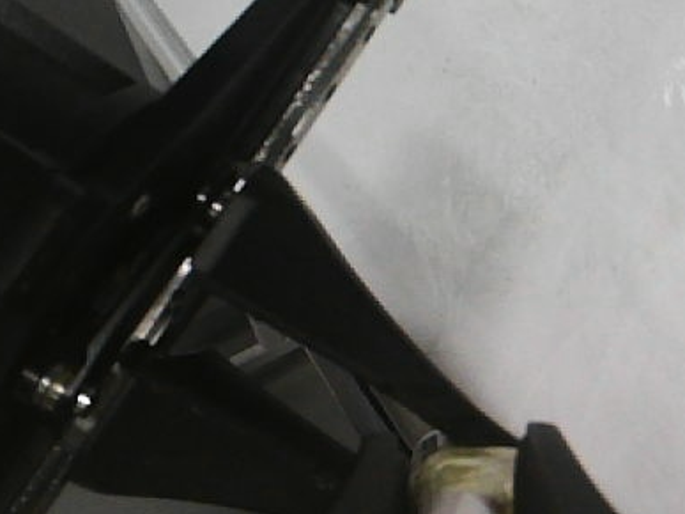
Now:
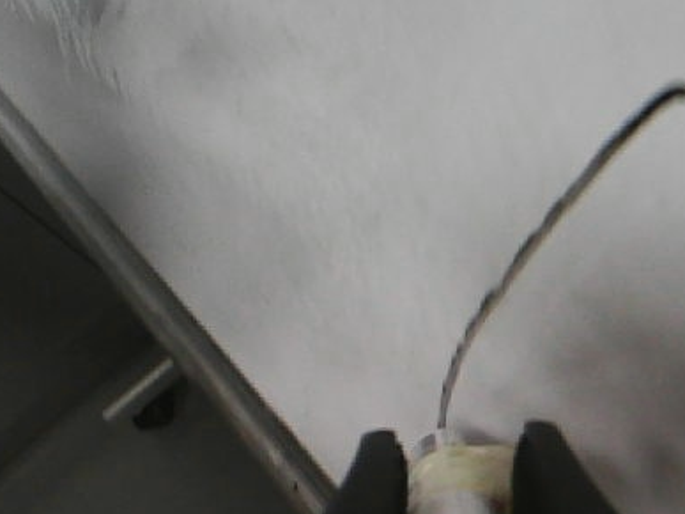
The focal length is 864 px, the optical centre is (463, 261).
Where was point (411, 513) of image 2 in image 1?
on the gripper
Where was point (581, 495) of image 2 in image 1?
on the gripper
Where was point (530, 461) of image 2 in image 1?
on the gripper
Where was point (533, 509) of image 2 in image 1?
on the gripper
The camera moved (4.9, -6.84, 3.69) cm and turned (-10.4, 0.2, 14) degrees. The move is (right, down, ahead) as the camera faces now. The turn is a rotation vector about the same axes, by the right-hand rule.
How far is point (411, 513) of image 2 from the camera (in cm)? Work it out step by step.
Match in image 1: it moves with the camera, so can't triangulate
Depth ≈ 10.2 cm
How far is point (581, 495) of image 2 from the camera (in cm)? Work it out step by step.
Match in image 1: it moves with the camera, so can't triangulate
Depth ≈ 9.4 cm
